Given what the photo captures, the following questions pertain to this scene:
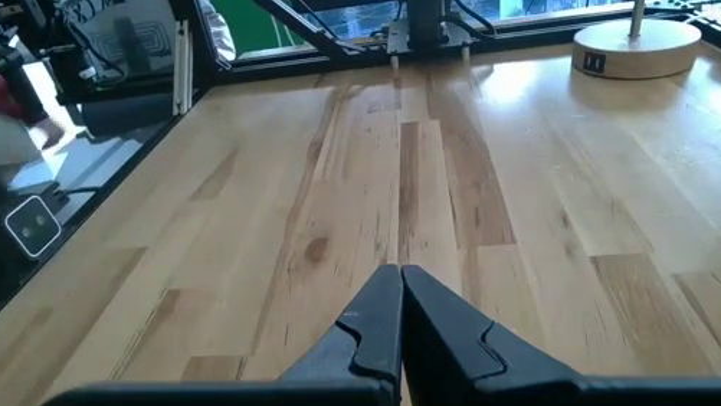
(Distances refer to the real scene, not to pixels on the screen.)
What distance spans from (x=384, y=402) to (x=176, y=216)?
0.442m

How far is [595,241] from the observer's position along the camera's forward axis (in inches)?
12.98

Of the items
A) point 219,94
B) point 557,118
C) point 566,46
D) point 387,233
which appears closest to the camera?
point 387,233

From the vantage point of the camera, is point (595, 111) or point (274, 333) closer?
point (274, 333)

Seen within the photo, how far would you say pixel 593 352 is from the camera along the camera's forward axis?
0.839ft

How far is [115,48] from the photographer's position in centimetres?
79.8

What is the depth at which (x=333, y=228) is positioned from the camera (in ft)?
1.274

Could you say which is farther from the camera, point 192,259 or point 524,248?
point 192,259

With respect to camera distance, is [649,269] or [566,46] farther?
[566,46]

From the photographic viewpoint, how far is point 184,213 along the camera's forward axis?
0.444 metres

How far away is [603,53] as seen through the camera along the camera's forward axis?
551mm

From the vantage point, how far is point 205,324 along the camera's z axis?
0.317m

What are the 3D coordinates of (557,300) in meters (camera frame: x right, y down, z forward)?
(0.123, 0.060, 0.290)

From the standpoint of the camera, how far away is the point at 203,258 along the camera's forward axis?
380mm

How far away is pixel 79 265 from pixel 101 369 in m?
0.138

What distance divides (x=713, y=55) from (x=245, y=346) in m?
0.639

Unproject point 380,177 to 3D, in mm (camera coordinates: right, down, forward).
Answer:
(19, -24, 446)

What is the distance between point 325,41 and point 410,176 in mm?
354

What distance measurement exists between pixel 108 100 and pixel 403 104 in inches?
19.82

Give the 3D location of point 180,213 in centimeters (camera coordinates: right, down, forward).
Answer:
(-17.2, 1.0, 44.5)

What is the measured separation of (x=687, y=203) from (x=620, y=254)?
82 millimetres

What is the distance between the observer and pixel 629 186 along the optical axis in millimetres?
377

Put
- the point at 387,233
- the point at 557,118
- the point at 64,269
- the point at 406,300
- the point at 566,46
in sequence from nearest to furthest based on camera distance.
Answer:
the point at 406,300 < the point at 387,233 < the point at 64,269 < the point at 557,118 < the point at 566,46
